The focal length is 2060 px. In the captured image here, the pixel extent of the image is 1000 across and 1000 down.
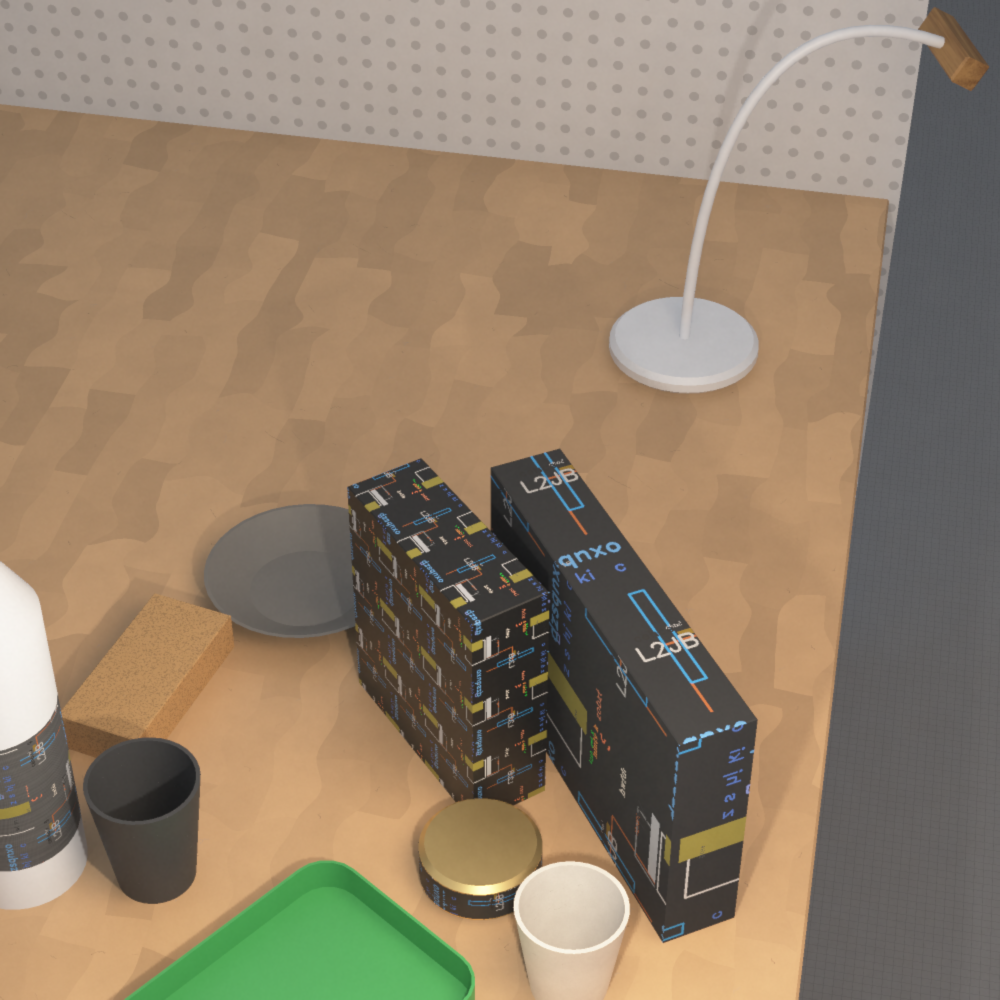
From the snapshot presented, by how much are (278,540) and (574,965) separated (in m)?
0.520

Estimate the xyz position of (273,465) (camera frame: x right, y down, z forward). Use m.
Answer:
(-0.195, -0.030, 1.771)

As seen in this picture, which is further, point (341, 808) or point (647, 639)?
point (341, 808)

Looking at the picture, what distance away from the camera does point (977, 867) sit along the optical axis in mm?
2265

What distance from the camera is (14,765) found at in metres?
1.320

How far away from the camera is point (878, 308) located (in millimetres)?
2186

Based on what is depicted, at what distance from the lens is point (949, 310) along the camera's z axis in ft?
10.100

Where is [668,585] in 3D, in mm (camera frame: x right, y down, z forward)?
(135, 69, 1655)

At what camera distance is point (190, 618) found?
5.167 feet

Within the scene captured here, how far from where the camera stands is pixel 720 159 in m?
1.766

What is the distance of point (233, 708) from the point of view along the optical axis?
1550 mm

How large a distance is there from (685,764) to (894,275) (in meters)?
2.004

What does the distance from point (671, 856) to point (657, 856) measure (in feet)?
0.076

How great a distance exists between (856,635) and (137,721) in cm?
126.5

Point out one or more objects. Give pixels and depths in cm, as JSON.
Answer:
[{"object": "box", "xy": [632, 702], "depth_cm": 131.6}]

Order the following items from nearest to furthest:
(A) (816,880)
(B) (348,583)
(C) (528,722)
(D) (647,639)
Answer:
(D) (647,639) < (C) (528,722) < (B) (348,583) < (A) (816,880)

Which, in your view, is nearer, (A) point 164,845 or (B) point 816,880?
(A) point 164,845

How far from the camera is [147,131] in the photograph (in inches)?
86.70
